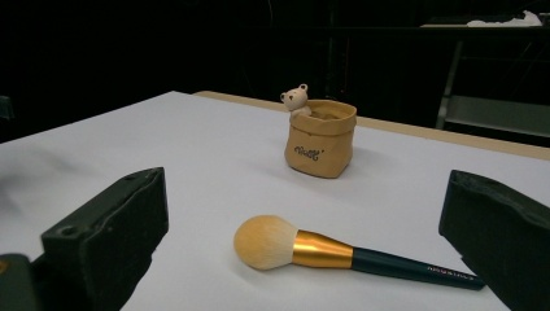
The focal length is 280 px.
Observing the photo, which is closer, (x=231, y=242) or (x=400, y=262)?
(x=400, y=262)

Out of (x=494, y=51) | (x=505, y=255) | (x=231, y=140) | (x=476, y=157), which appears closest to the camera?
(x=505, y=255)

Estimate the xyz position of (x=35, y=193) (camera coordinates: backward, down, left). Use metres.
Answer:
(-0.351, 0.048, 0.299)

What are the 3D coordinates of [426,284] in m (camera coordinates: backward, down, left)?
(-0.208, 0.096, -0.113)

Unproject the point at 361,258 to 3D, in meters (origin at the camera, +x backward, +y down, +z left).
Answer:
(-0.218, 0.080, -0.067)

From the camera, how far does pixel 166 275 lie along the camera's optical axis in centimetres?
23.2

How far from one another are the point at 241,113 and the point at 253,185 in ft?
0.836

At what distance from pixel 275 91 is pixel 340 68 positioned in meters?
0.527

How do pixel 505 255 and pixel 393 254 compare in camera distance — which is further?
pixel 393 254

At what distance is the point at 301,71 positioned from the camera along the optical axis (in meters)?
1.484

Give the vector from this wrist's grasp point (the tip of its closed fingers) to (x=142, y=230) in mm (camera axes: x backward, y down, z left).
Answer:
(39, 13, 43)

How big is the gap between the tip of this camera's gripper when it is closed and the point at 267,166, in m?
0.263

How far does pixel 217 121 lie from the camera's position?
531 millimetres

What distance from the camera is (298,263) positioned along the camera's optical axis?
0.227 meters

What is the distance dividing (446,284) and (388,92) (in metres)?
1.479

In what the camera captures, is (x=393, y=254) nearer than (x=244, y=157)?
Yes

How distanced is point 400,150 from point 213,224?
269 millimetres

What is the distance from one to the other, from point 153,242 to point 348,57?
1.860 meters

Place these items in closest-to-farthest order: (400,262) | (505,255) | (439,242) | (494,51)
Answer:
(505,255), (400,262), (439,242), (494,51)

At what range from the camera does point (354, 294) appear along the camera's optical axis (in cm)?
20.5

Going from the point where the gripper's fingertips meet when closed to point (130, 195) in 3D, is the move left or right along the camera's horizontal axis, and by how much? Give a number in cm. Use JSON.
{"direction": "left", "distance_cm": 4.5}

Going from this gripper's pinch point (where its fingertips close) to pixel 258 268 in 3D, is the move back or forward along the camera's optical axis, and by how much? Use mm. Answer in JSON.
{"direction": "forward", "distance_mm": 113}

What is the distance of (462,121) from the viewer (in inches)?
60.09

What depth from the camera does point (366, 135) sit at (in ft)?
1.446

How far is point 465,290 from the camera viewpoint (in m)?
0.202

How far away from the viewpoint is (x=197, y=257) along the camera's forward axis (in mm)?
247

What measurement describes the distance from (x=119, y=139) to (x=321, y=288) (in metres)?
0.429
